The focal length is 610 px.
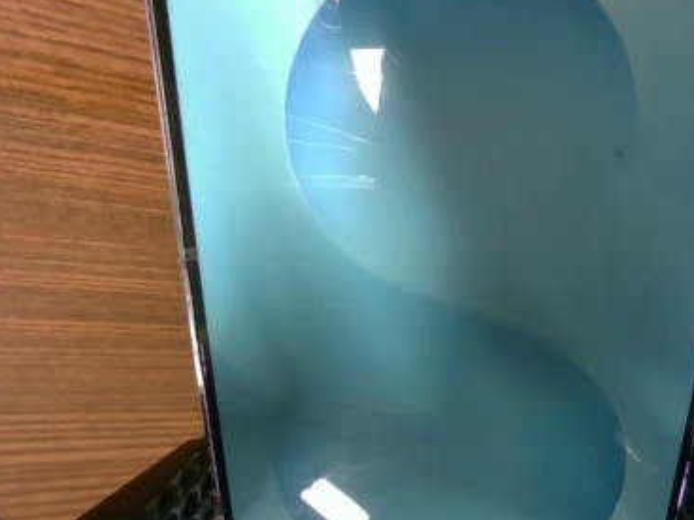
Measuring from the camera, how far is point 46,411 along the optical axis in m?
0.244

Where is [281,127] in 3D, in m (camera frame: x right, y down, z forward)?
(-0.007, -0.015, 0.073)

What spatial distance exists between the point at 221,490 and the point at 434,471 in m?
0.032

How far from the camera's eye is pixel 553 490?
0.280ft

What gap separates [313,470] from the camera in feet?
0.299

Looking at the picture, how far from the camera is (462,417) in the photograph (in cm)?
8.4

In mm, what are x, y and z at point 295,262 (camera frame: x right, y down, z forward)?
(-6, 0, 80)

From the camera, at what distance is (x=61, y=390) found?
23.9 centimetres

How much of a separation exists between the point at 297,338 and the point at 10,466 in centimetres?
22.2

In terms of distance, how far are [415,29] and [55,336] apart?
0.643 ft

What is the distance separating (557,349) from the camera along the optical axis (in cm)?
7.7

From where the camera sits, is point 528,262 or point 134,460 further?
point 134,460

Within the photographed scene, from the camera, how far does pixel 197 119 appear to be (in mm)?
75

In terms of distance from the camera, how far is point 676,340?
2.91 inches

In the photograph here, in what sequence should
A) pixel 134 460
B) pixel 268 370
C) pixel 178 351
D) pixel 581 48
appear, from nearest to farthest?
pixel 581 48 < pixel 268 370 < pixel 178 351 < pixel 134 460

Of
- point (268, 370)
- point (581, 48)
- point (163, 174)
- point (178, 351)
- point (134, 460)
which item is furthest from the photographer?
point (134, 460)

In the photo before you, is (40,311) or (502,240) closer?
(502,240)

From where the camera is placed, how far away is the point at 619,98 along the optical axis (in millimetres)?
65

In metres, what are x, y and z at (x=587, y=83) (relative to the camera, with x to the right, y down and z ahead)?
(0.027, -0.020, 0.065)

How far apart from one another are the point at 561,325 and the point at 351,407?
0.031 meters

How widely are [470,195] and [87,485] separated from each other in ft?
0.843

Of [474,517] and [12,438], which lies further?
[12,438]

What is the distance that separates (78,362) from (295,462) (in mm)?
166
